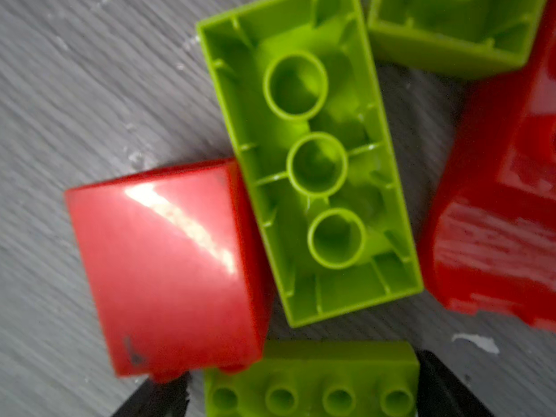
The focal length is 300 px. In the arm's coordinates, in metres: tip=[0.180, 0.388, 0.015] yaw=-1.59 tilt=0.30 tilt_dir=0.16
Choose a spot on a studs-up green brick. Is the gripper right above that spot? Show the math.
Studs-up green brick: pixel (312, 403)
Going straight down, the gripper lands at: (301, 365)
Error right in the picture ~ 0.003 m
Error up in the picture ~ -0.006 m
Picture right, in the arm's axes = (cos(yaw), sin(yaw)) = (cos(-1.59), sin(-1.59)) = (-0.019, -1.000)
Picture up, in the arm's axes = (-sin(yaw), cos(yaw)) = (1.000, -0.019)
Move = error right * picture right + error up * picture up = 0.003 * (-0.019, -1.000) + (-0.006) * (1.000, -0.019) = (-0.006, -0.003) m
Goal = tip + move = (0.180, 0.388) + (-0.006, -0.003) = (0.174, 0.385) m
Distance to move = sqrt((-0.006)**2 + (-0.003)**2) = 0.007 m
Lined up (within 0.02 m)? 0.007 < 0.02, so yes
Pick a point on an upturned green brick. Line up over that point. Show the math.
Upturned green brick: pixel (310, 146)
Going straight down, the gripper lands at: (301, 365)
Error right in the picture ~ 0.003 m
Error up in the picture ~ 0.064 m
Picture right, in the arm's axes = (cos(yaw), sin(yaw)) = (cos(-1.59), sin(-1.59)) = (-0.019, -1.000)
Picture up, in the arm's axes = (-sin(yaw), cos(yaw)) = (1.000, -0.019)
Move = error right * picture right + error up * picture up = 0.003 * (-0.019, -1.000) + 0.064 * (1.000, -0.019) = (0.064, -0.004) m
Goal = tip + move = (0.180, 0.388) + (0.064, -0.004) = (0.244, 0.384) m
Distance to move = sqrt(0.064**2 + (-0.004)**2) = 0.064 m
Lined up before moving (within 0.02 m)? 0.064 >= 0.02, so no
